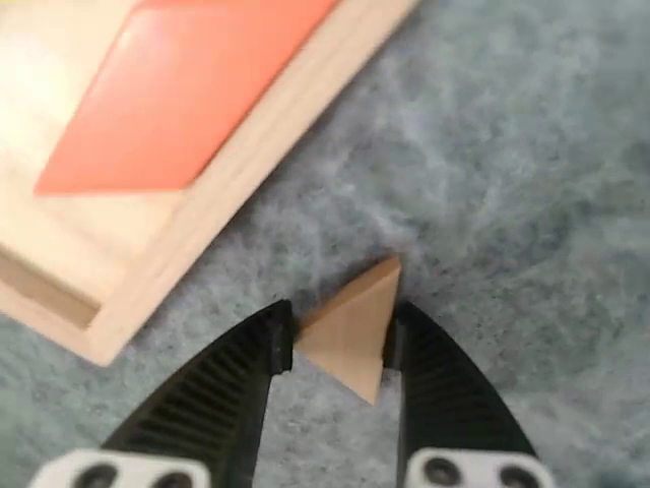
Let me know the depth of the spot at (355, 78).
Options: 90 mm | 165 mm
90 mm
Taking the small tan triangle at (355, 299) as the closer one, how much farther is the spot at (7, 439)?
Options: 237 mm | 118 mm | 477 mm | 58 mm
58 mm
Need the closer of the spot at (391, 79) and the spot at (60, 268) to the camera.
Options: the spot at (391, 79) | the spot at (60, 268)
the spot at (391, 79)
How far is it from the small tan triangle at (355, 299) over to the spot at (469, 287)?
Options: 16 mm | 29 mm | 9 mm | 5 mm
29 mm
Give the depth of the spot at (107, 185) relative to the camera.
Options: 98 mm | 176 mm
98 mm
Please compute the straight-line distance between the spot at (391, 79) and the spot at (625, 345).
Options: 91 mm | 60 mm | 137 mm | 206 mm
91 mm
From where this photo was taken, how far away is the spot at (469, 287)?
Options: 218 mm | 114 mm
114 mm
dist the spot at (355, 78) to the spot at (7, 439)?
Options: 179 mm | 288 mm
179 mm
